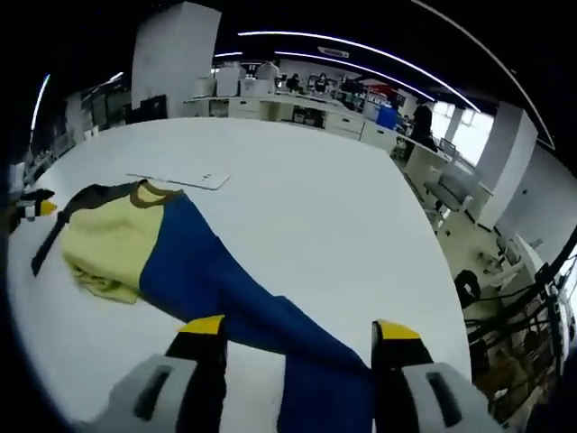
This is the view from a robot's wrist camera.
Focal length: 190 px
Which is closer to where the photo was taken from, the point at (x=307, y=106) or the round table near (x=315, y=207)?

The round table near (x=315, y=207)

Depth-wise, the point at (x=161, y=290) or the point at (x=226, y=152): which comes first?

The point at (x=161, y=290)

Quick one: depth of the point at (x=183, y=191)?

29.0 cm

Determine whether the point at (x=338, y=92) or the point at (x=259, y=279) is closer to the camera.

The point at (x=259, y=279)

depth of the point at (x=425, y=196)

216.6 cm

